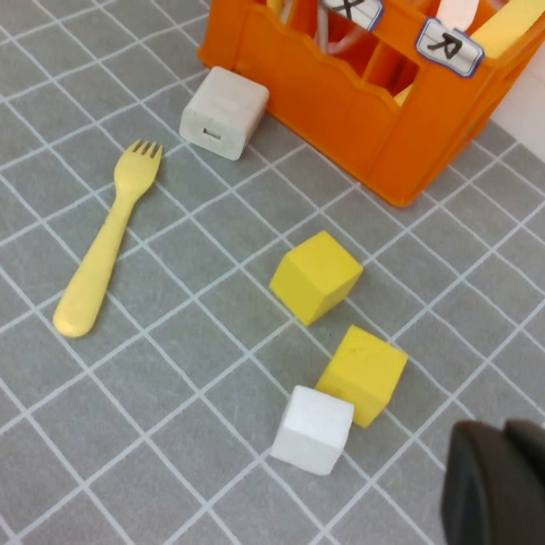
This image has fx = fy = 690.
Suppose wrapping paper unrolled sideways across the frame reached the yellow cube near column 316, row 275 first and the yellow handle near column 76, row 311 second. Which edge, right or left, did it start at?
right
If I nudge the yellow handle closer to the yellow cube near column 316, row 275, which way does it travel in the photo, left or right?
right
